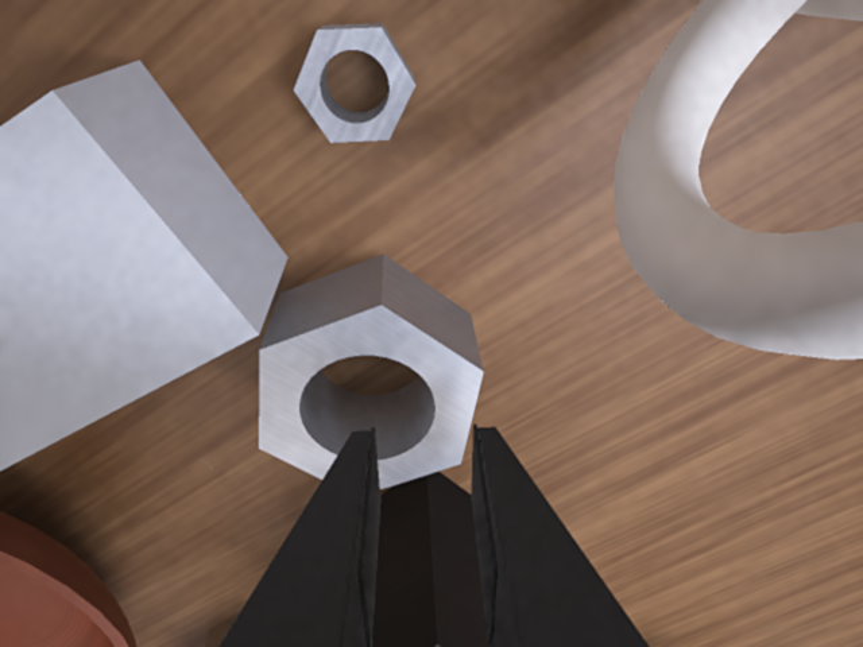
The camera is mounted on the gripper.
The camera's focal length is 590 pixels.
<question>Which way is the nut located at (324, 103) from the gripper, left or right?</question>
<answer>left</answer>
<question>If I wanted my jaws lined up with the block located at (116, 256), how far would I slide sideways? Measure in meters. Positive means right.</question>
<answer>-0.042</answer>
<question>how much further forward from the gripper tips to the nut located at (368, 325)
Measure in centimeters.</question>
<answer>1.0</answer>
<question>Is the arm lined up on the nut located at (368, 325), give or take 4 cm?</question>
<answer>Yep</answer>
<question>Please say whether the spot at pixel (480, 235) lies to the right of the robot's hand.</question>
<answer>Yep</answer>
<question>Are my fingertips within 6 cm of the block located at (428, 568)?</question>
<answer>Yep</answer>
